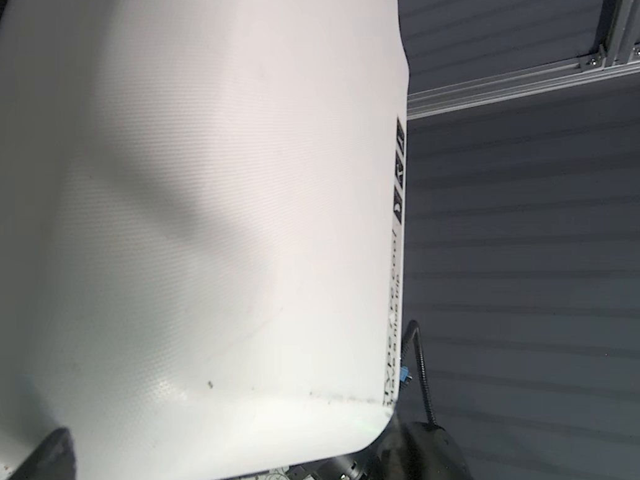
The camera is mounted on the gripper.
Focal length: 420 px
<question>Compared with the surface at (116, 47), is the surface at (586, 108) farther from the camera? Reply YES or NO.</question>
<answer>YES</answer>
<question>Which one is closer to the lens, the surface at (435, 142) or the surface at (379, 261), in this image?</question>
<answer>the surface at (379, 261)</answer>
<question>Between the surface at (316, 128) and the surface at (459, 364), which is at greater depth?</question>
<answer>the surface at (459, 364)</answer>
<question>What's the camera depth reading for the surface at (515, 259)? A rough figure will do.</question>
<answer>33 inches</answer>
